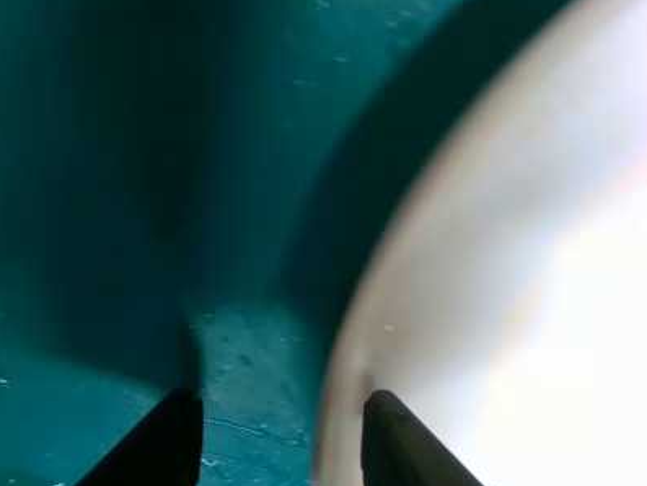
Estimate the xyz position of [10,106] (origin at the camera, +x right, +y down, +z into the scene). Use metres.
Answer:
(-0.047, -0.020, 0.075)

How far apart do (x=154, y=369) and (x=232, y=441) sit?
0.02 meters

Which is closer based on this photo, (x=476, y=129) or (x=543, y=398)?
(x=476, y=129)

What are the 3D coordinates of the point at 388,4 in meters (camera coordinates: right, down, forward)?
(0.009, -0.035, 0.077)

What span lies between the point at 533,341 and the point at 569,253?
0.060ft

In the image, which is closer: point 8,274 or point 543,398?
point 8,274

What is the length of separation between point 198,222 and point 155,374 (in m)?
0.03

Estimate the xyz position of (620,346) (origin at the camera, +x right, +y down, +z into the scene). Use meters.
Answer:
(0.056, 0.020, 0.105)

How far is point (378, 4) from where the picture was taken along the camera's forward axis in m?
0.08

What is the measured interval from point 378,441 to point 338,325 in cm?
2.2

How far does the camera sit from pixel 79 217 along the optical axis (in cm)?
8.3

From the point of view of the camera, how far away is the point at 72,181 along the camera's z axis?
0.264 feet

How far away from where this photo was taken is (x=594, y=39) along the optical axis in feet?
0.27

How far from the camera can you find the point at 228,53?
7.6 cm

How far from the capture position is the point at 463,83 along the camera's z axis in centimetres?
8.3

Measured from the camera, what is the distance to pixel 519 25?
0.08 meters

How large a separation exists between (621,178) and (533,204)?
1.5 cm

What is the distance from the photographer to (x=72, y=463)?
0.10 metres

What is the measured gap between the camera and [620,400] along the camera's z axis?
11.0cm

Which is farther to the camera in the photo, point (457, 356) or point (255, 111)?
point (457, 356)

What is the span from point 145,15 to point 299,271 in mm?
47
